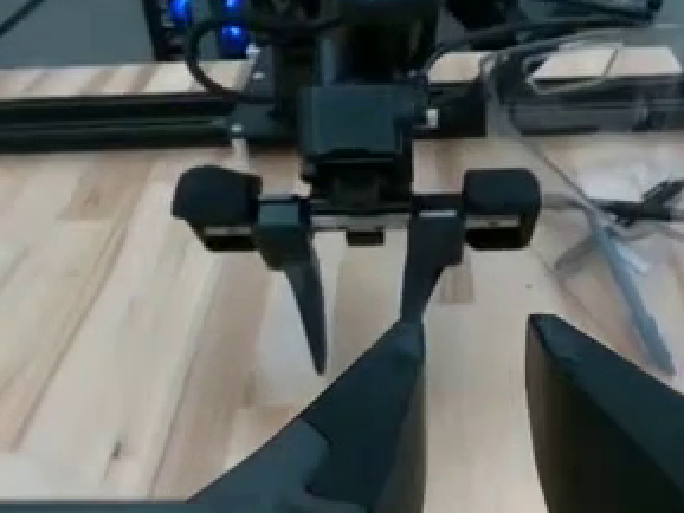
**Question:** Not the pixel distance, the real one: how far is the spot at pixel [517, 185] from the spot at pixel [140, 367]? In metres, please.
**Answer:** 0.242 m

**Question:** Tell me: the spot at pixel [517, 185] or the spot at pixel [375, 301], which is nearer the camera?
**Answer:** the spot at pixel [517, 185]

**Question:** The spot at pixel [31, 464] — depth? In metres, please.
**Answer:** 0.412 m

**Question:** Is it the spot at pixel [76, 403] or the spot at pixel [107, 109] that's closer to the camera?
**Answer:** the spot at pixel [76, 403]

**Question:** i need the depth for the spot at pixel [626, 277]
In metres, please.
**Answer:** 0.480 m

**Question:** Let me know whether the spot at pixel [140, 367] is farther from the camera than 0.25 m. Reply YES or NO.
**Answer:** YES

